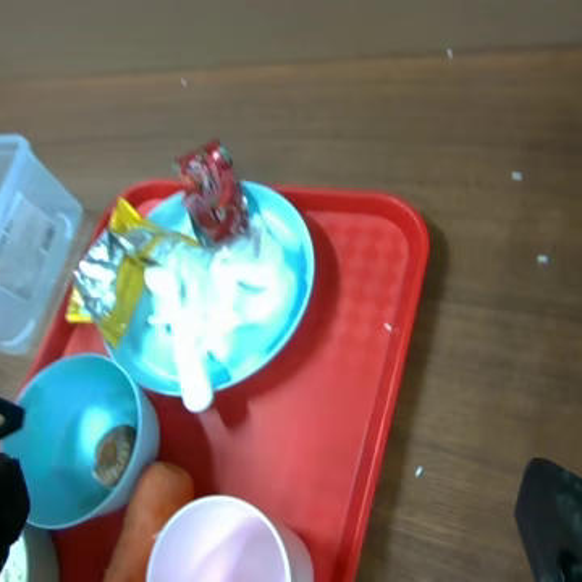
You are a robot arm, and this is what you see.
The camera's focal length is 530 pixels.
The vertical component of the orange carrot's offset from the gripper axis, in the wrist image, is eighteen centimetres down.
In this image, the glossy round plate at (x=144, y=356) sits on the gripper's left.
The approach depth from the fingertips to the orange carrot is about seventeen centimetres.
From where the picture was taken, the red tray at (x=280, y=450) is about thirty-five centimetres away.
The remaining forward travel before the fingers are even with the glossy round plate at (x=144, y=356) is twenty-eight centimetres.
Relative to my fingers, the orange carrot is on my left.
